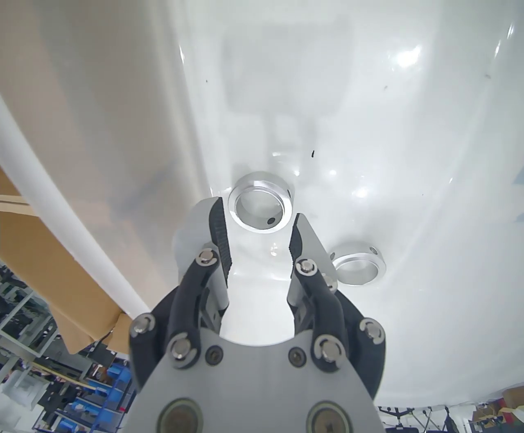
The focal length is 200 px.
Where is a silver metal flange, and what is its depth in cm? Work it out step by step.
Position in the image: (260, 199)
Endpoints: (228, 200), (291, 204)
Apparent size = sqrt((291 - 228)^2 + (204 - 200)^2) = 63 px
Physical size ≈ 4.8 cm
Distance = focal length * physical size / apparent size = 200 * 4.8 / 63 = 15.2 cm
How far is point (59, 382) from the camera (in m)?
2.729
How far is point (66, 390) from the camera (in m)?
2.828
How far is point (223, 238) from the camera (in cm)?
10.8
